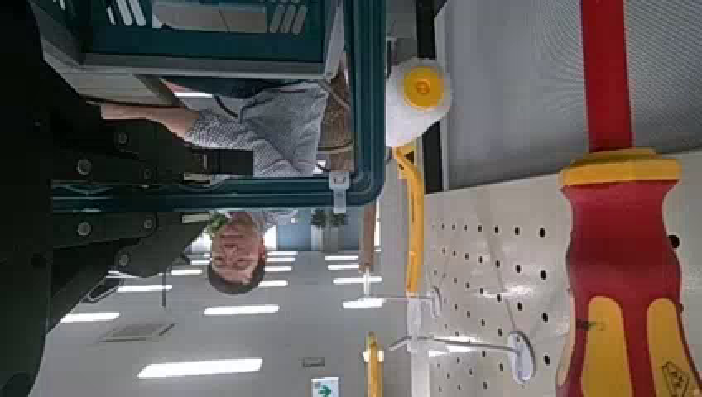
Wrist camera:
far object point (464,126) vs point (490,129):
point (464,126)
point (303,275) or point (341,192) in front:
point (341,192)
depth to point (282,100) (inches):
46.6
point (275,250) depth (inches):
220.8
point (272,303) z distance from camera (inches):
181.4
